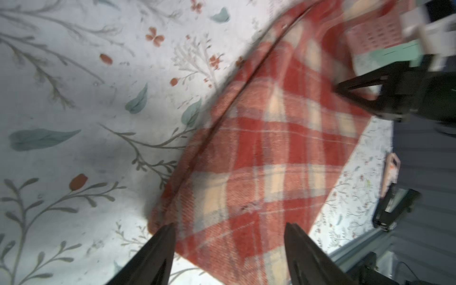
forward reach from the jaw tips to the cloth @ [255, 175]: 0.078 m
the cloth @ [255, 175] left/right from fingers: right by 0.031 m
